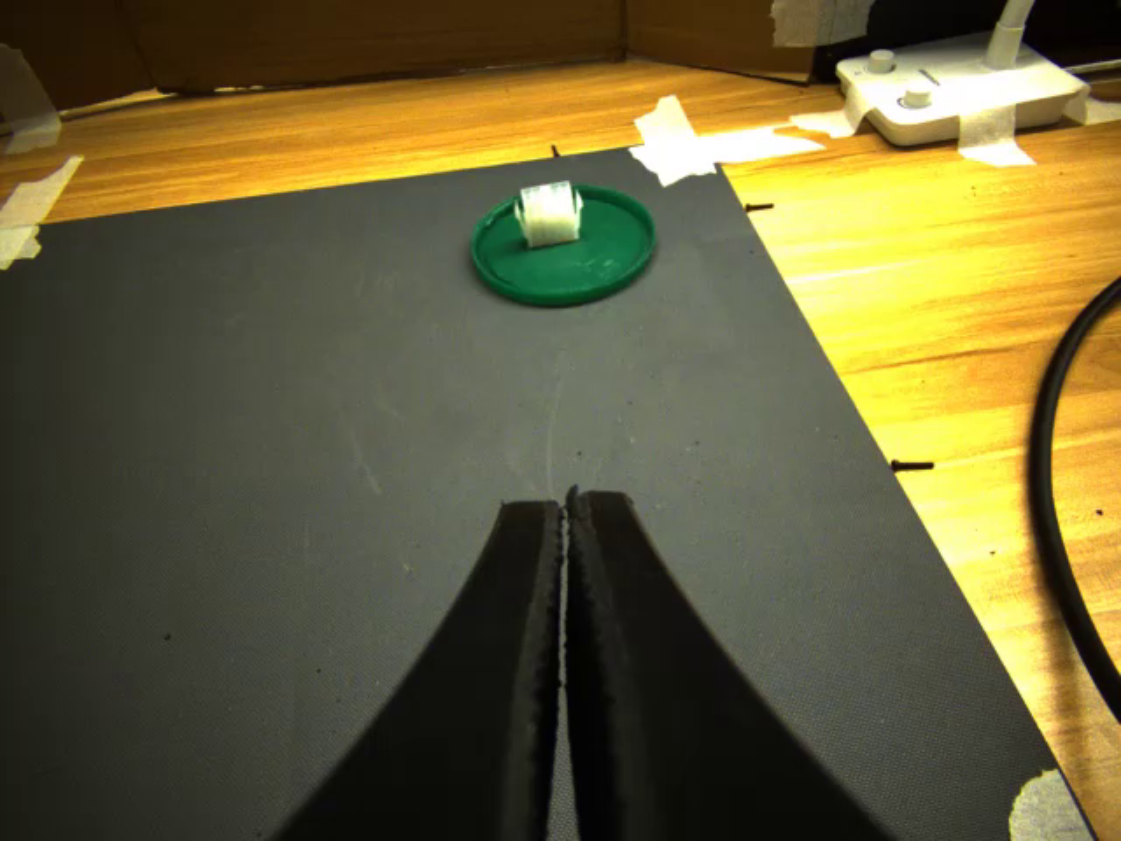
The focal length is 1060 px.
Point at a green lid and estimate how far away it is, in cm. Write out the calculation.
Location: (592, 267)
Endpoints: (475, 264), (654, 230)
Apparent size = sqrt((654 - 475)**2 + (264 - 230)**2) = 182 px
True size ~ 7.7 cm
Depth = focal length * true size / apparent size = 1060 * 7.7 / 182 = 44.8 cm
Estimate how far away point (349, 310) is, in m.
0.420
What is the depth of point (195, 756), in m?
0.286
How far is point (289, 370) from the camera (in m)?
0.397
